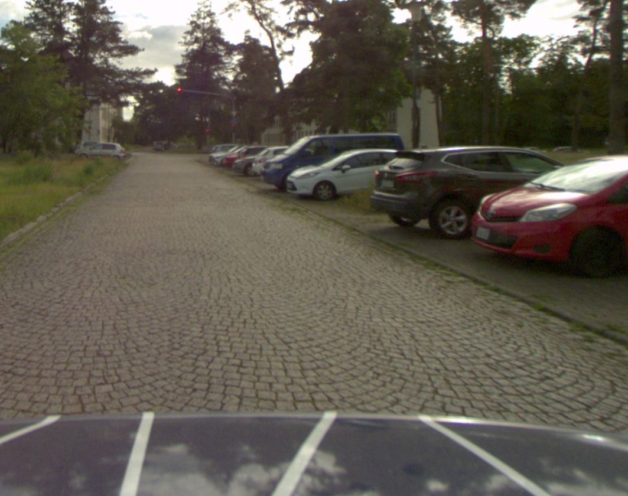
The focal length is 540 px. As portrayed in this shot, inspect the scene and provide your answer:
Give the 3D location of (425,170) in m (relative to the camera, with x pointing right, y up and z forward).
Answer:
(1.76, 1.37, 10.23)

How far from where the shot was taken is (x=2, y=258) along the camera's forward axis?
7045 millimetres

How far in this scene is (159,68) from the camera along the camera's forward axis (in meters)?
58.2

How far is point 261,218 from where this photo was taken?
40.4 feet

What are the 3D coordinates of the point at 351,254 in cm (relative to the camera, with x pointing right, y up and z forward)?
(45, -7, 914)

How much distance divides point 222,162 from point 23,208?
83.9 feet

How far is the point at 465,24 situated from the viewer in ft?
212

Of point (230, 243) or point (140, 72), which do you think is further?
point (140, 72)

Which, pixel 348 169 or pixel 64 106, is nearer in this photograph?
pixel 348 169

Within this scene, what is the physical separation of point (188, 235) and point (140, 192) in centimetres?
841

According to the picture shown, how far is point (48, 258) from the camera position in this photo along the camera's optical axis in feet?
23.6

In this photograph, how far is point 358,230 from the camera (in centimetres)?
1179

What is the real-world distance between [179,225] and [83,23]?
53159 mm

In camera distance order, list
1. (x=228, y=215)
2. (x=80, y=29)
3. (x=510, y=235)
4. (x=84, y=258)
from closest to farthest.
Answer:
1. (x=84, y=258)
2. (x=510, y=235)
3. (x=228, y=215)
4. (x=80, y=29)

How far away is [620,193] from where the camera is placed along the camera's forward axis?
7946 millimetres

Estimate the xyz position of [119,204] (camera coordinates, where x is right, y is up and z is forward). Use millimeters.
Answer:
(-5212, 1029, 13793)

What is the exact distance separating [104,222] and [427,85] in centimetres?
7725

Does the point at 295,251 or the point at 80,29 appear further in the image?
the point at 80,29

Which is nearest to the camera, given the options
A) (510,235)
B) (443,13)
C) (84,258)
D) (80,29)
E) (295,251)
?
(84,258)

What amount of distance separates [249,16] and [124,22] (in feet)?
54.1

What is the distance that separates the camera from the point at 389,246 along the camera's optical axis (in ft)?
33.2

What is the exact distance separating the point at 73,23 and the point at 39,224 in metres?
51.5

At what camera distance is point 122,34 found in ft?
177
